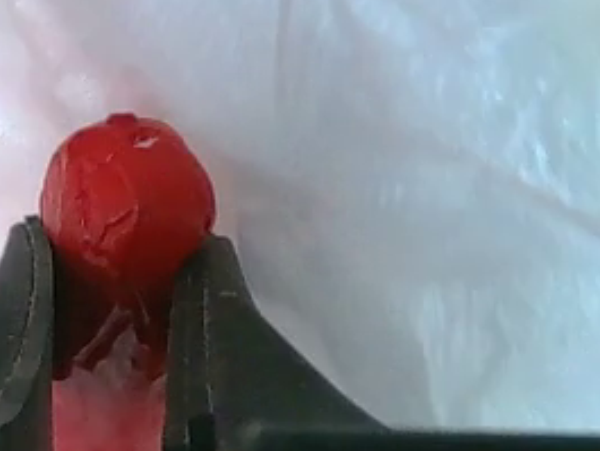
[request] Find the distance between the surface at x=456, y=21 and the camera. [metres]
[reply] 0.147 m
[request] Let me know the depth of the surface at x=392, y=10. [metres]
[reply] 0.147 m
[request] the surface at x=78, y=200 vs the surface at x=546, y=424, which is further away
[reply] The surface at x=546, y=424
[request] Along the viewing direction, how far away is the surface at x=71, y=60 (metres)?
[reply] 0.155 m
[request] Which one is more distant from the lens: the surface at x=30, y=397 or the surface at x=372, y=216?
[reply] The surface at x=372, y=216
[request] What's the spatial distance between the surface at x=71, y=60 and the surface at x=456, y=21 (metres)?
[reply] 0.067 m
